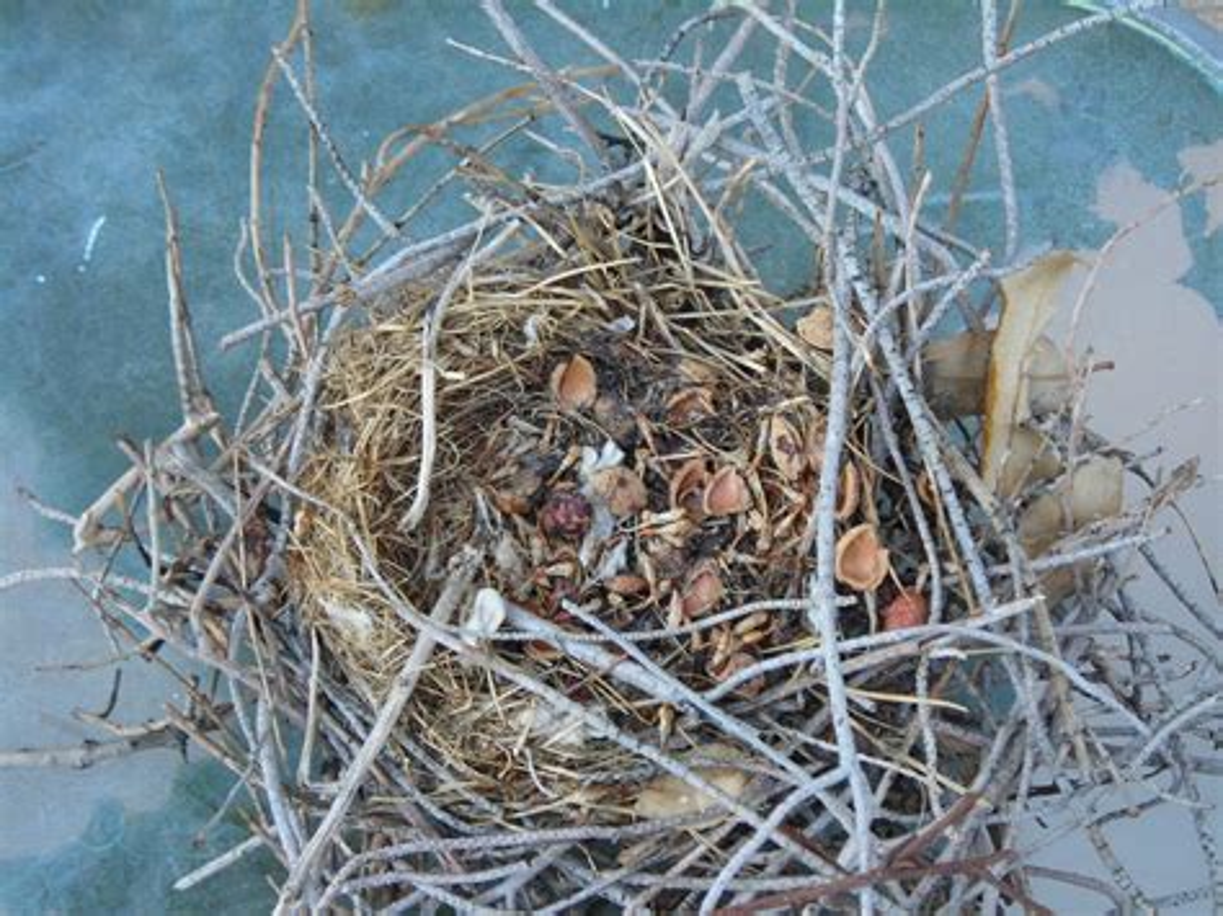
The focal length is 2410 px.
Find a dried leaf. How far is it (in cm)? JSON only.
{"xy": [1017, 352], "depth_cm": 41.2}
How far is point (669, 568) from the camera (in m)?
0.43
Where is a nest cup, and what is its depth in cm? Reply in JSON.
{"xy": [568, 514], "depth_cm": 43.2}
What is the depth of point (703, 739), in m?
0.42
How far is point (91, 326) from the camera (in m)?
0.48
